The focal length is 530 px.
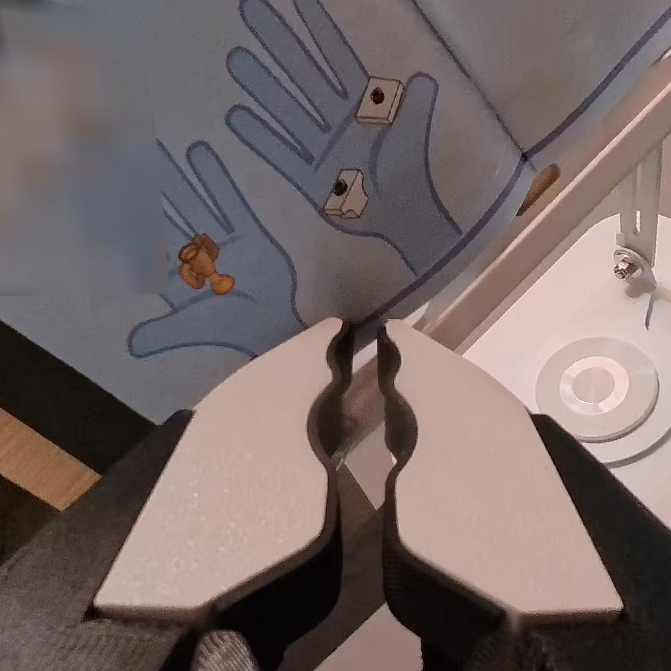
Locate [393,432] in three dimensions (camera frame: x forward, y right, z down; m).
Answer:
(0.102, 0.011, 0.019)

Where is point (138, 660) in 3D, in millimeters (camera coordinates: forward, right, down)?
(57, -21, 35)

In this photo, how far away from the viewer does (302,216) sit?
0.14 metres

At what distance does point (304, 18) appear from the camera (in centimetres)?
13.1

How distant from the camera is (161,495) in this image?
0.255 ft

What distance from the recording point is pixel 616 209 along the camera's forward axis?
0.34 metres

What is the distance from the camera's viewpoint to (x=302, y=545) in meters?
0.07

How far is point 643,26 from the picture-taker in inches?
5.83

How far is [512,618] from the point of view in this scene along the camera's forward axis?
6.0cm

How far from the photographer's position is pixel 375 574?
0.30 m

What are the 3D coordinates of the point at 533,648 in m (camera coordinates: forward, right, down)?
(0.057, 0.023, 0.036)

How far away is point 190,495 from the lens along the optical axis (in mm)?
78
